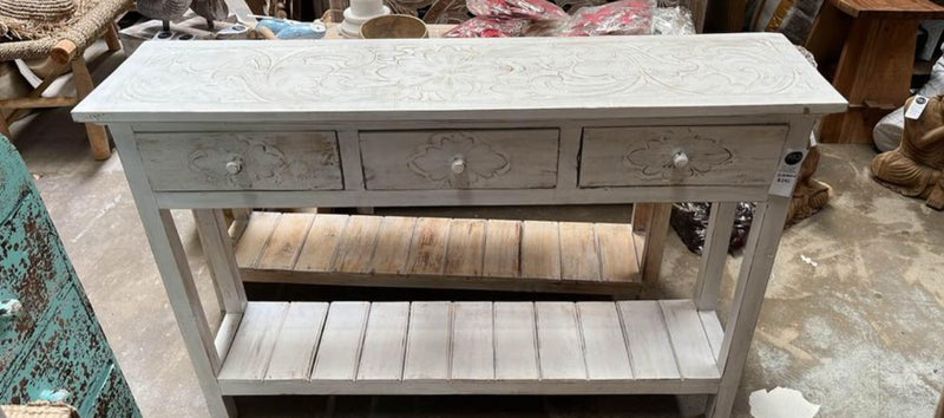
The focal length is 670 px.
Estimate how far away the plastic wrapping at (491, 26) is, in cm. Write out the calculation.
Edge pixels: (453, 27), (528, 27)
Real size ≈ 22.6 cm
Size in pixels = 528 - 453 = 75 px
Distance = focal length * real size / size in pixels = 670 * 22.6 / 75 = 201.9 cm
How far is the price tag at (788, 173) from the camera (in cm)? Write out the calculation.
Edge pixels: (797, 149), (778, 196)
Real size ≈ 8.8 cm
Size in pixels = sqrt((797 - 778)^2 + (196 - 149)^2) = 51 px
Distance = focal length * real size / size in pixels = 670 * 8.8 / 51 = 115.6 cm
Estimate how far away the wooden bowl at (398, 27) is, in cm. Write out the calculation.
Edge pixels: (360, 27), (427, 27)
Real size ≈ 19.1 cm
Size in pixels = 427 - 360 = 67 px
Distance = focal length * real size / size in pixels = 670 * 19.1 / 67 = 191.0 cm
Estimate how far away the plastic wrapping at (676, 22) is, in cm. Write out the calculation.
Edge pixels: (651, 25), (695, 25)
Real size ≈ 14.6 cm
Size in pixels = 695 - 651 = 44 px
Distance = focal length * real size / size in pixels = 670 * 14.6 / 44 = 222.3 cm
